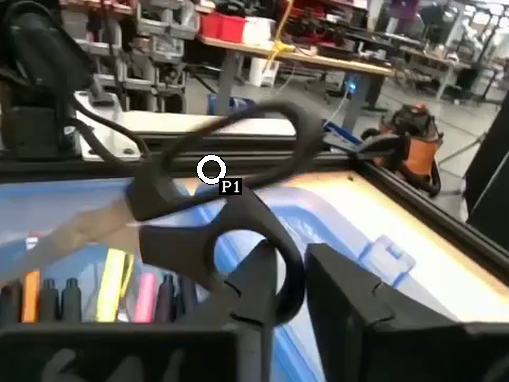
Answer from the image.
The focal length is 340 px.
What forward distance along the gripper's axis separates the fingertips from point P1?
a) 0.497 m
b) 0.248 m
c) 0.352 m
b

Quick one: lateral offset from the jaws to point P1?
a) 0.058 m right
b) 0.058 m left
b

